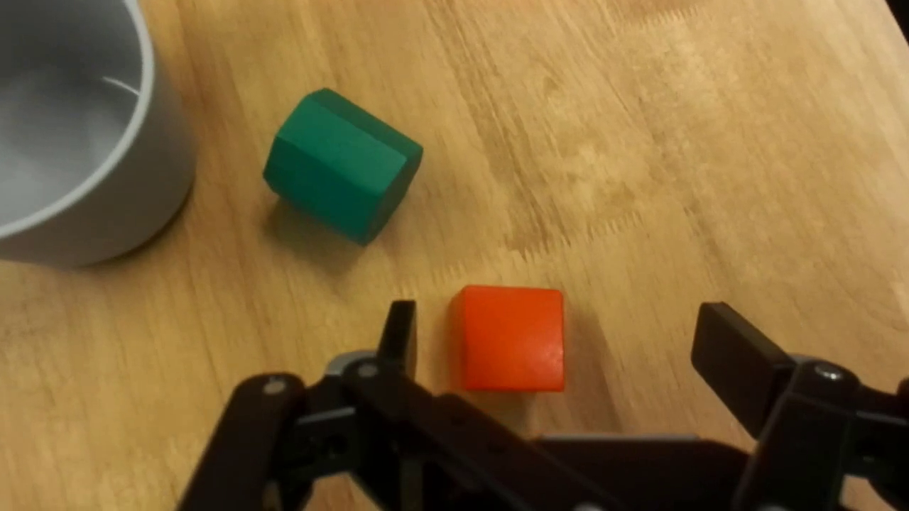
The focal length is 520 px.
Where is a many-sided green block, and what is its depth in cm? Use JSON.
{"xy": [340, 164], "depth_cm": 15.6}
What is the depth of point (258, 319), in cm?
18.0
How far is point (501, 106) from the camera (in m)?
0.211
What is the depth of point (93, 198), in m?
0.124
